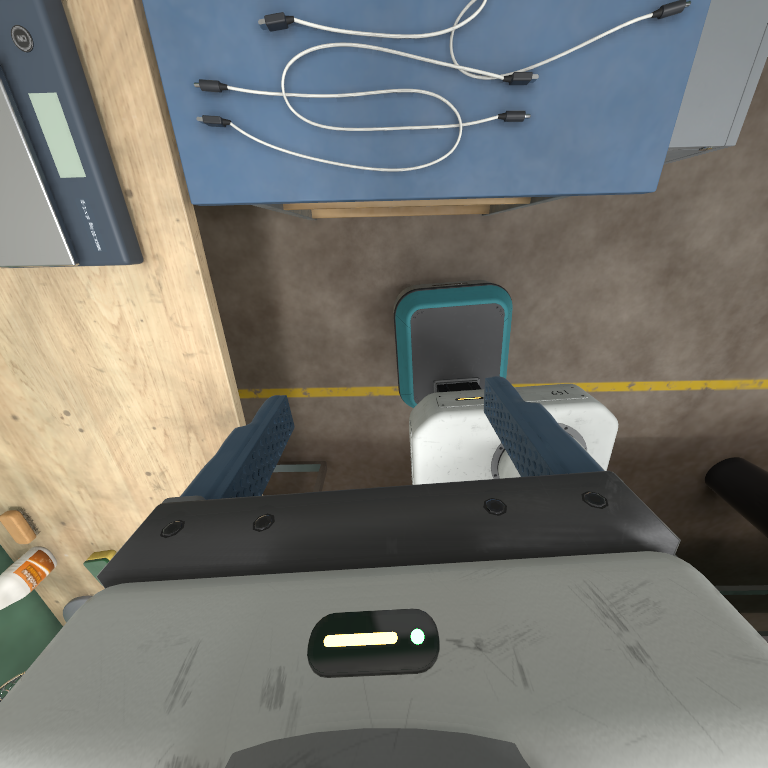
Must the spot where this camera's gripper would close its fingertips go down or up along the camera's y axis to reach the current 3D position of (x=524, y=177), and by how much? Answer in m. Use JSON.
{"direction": "up", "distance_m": 0.322}

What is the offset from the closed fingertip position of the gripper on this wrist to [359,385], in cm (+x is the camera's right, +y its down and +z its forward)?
(-12.3, -0.2, 139.4)

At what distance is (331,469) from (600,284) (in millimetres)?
1589

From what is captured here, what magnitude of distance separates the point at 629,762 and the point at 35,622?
4.840ft

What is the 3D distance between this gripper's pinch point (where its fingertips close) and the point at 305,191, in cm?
45.9

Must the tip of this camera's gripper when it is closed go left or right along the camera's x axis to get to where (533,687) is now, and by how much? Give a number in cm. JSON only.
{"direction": "right", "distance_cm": 1.8}

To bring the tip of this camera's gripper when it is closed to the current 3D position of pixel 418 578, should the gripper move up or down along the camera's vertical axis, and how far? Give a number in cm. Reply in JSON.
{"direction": "down", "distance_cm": 2.3}

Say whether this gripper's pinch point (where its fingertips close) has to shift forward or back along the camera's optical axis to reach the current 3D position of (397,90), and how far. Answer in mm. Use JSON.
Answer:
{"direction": "forward", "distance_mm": 266}

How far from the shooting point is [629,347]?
4.822ft

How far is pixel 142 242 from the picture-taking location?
0.514 meters

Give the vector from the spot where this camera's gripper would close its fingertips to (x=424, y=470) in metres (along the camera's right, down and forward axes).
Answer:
(0.071, 0.145, 0.399)

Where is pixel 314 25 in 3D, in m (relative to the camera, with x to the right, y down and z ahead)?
(-0.088, -0.456, 0.400)

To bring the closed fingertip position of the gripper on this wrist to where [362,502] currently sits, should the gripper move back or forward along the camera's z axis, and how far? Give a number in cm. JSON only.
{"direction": "back", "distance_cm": 9.2}

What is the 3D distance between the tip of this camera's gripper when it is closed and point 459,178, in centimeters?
46.1

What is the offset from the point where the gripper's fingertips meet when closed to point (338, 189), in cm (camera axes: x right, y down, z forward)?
(-7.1, -30.8, 31.8)

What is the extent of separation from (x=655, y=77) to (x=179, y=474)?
1.079 m

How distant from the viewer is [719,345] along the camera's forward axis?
1.464 meters

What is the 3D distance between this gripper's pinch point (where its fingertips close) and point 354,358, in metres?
1.348

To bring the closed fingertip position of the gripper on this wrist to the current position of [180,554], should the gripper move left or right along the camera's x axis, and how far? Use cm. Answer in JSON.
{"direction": "left", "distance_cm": 4.2}

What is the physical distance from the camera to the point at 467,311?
3.721 feet
